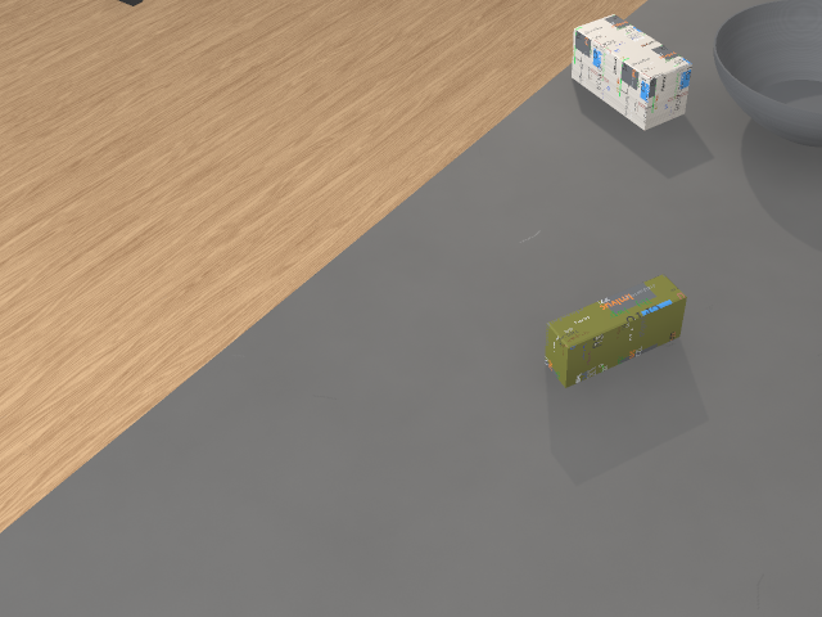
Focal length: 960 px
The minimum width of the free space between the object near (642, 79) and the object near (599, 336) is 17.5 centimeters.
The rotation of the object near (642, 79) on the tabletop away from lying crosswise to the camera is 60°.
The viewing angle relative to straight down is 46°.
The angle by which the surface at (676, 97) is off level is 90°.
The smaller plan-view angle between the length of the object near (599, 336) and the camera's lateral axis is 26°.
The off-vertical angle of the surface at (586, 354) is 0°.
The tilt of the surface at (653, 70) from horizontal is 1°.
